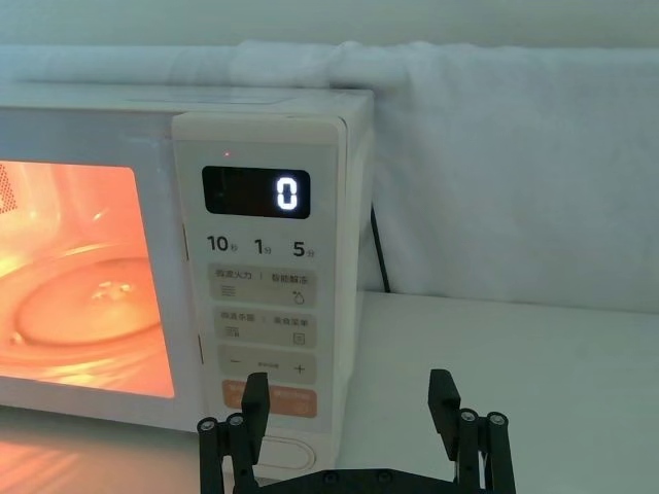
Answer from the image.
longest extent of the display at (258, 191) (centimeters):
5
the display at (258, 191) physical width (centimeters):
2
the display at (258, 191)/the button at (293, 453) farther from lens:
button
